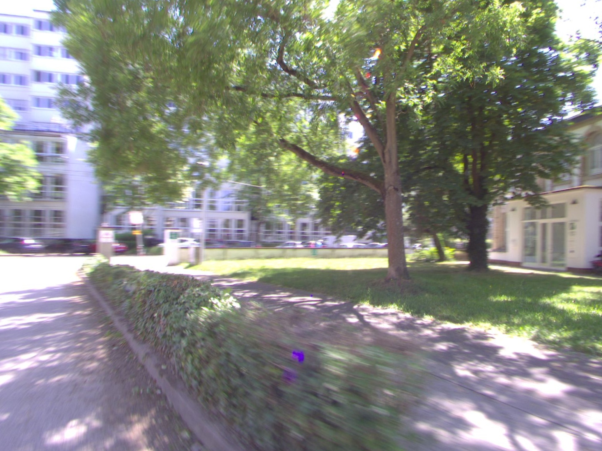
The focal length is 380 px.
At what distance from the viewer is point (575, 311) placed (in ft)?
21.1

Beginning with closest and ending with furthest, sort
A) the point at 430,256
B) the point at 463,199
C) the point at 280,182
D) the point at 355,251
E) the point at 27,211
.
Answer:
the point at 463,199, the point at 280,182, the point at 430,256, the point at 355,251, the point at 27,211

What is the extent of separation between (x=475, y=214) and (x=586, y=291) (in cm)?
692

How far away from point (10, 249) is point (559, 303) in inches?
1516

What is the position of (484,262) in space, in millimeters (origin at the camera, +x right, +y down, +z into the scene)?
(7630, 1472, 15446)

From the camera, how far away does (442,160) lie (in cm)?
1411

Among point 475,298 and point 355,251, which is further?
point 355,251

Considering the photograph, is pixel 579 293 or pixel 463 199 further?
pixel 463 199

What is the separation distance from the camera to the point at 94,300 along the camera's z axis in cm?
889

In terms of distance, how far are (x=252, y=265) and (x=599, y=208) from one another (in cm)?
1582

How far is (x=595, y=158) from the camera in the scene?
753 inches

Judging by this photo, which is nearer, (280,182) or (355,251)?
(280,182)

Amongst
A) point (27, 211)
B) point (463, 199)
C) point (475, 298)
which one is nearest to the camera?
point (475, 298)

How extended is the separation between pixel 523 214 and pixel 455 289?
14.4 m

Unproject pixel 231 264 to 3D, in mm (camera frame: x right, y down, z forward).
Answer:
(-3333, 1808, 18575)

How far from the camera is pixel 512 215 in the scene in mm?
21528

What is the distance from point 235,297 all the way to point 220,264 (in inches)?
365

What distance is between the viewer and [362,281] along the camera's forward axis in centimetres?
1027

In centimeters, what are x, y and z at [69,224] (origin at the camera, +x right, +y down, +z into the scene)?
(-2402, -10, 4144)

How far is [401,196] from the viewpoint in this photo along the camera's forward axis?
32.7 ft

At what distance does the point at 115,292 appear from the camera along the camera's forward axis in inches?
283

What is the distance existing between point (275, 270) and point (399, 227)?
626 cm

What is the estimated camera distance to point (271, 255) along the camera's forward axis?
23.3 metres
